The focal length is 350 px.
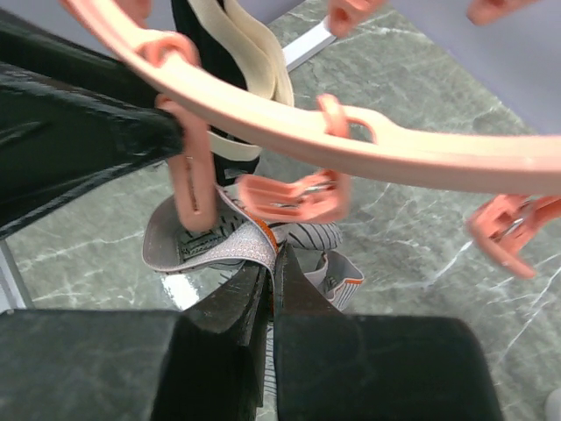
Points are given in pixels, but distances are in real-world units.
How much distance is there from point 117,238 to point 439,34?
572mm

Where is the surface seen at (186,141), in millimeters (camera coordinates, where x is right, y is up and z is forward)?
(-34, 22, 115)

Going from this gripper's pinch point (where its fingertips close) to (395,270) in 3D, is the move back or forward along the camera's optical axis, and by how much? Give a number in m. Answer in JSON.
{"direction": "forward", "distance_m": 0.291}

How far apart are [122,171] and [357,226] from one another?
1.251 ft

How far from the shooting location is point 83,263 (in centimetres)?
48.3

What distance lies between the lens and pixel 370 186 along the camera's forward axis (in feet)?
1.562

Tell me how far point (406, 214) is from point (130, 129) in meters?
0.414

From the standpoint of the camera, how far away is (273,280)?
0.343ft

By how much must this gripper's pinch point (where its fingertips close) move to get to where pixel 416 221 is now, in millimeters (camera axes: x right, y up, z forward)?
(177, 2, 307)

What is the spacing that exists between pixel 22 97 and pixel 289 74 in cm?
49.5

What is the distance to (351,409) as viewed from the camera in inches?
1.12

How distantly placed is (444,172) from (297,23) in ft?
1.915

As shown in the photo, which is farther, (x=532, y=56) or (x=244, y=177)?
(x=532, y=56)

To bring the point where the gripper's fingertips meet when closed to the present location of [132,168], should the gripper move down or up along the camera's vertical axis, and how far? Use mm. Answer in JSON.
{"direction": "up", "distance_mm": 31}

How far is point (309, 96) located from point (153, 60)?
457 mm

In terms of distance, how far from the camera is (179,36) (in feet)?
0.314

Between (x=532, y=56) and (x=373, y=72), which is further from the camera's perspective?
(x=373, y=72)

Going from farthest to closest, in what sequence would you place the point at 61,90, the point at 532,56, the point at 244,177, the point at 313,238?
the point at 532,56
the point at 313,238
the point at 244,177
the point at 61,90

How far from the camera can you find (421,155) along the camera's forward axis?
0.070 metres

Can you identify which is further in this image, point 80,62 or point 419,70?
point 419,70

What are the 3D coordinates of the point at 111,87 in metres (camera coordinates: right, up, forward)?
(-0.056, 0.039, 0.110)

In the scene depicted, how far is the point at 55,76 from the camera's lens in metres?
0.103

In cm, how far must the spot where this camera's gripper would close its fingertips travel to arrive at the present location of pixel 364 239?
32.5

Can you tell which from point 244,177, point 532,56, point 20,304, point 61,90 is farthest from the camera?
point 20,304

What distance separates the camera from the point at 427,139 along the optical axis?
71 mm

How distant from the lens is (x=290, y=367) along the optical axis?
31 millimetres

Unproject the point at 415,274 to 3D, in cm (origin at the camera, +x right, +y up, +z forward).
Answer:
(16.3, -8.4, 43.6)
